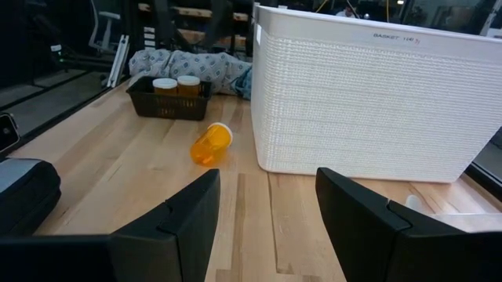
Q: how far is the small black basket near (154, 105) off the gripper centerline, left or right? Use a full sentence.
A: The side offset from the fingertips to the small black basket near (154, 105) works out to 0.191m left.
Q: Along the line the hand is pointing, how far ahead of the fingertips does the white basket near (377, 95) lie? Use a full sentence.
A: In the gripper's forward direction, the gap from the tips to the white basket near (377, 95) measures 0.222m.
Q: Need the left-right offset of the white basket near (377, 95) wrt the fingertips. Use a full sentence.
A: The side-to-side move that centers the gripper on the white basket near (377, 95) is 0.150m right.
